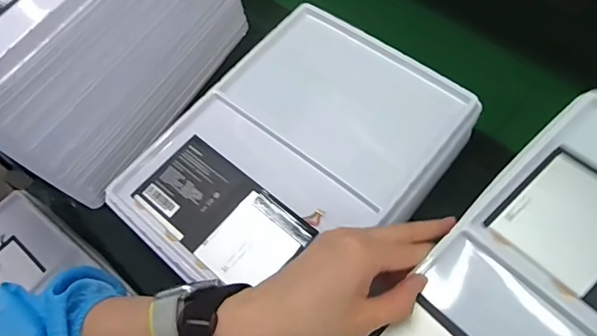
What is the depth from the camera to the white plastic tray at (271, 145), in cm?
46.9
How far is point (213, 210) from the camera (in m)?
0.44
